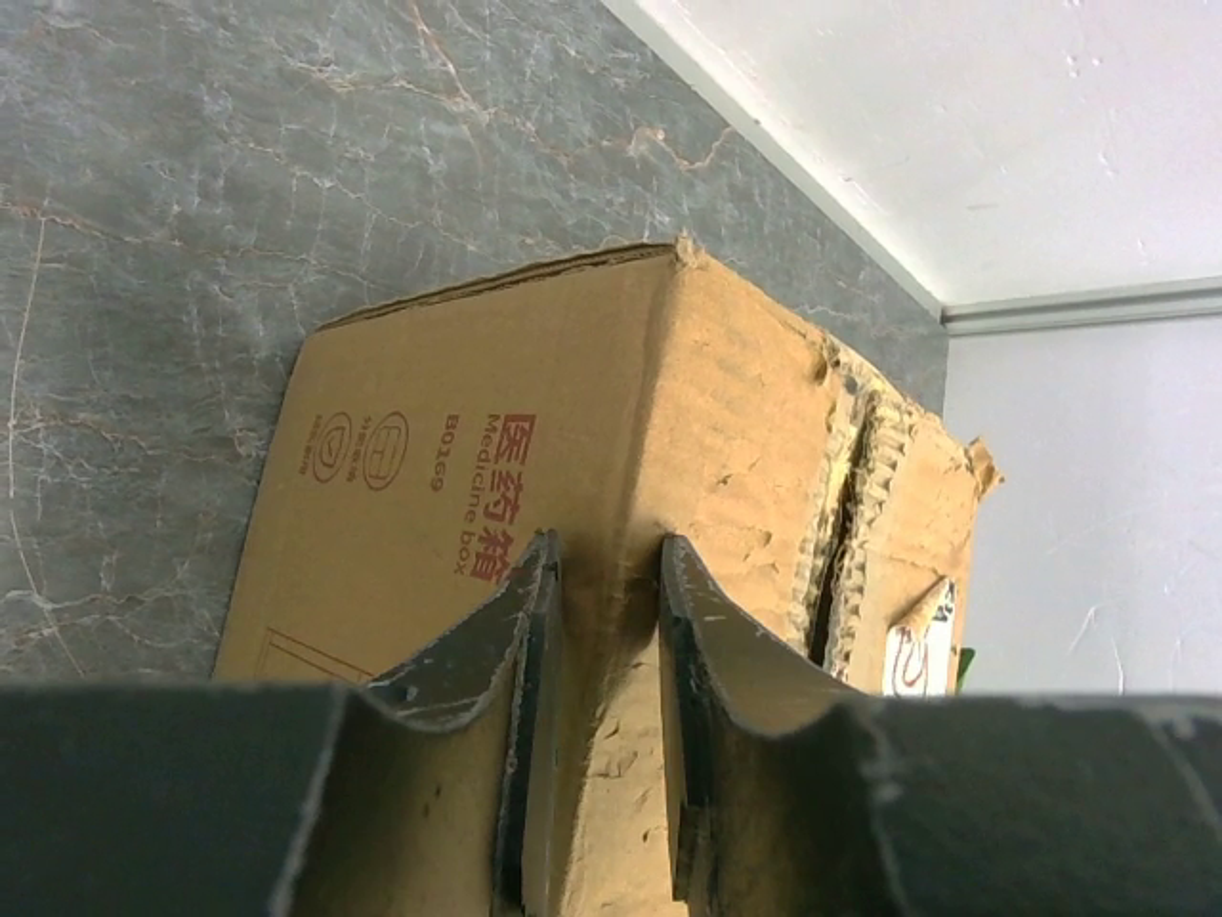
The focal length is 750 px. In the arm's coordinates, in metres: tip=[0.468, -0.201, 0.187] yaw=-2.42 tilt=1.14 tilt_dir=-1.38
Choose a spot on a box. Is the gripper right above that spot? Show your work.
Box: at (625, 396)
Where the gripper would land: (323, 532)
Offset right in the image ≈ -0.003 m
Offset up in the image ≈ 0.031 m
Image right, in the arm's axes = (cos(yaw), sin(yaw)) = (cos(-2.42), sin(-2.42)) = (-0.751, -0.661)
Image up, in the arm's axes = (-sin(yaw), cos(yaw)) = (0.661, -0.751)
Move = offset right × image right + offset up × image up = -0.003 × (-0.751, -0.661) + 0.031 × (0.661, -0.751) = (0.023, -0.021) m
New position = tip + move = (0.468, -0.201) + (0.023, -0.021) = (0.491, -0.222) m
Distance to move = √(0.023² + (-0.021)²) = 0.031 m
Lined up (within 0.02 m)? 0.031 ≥ 0.02, so no
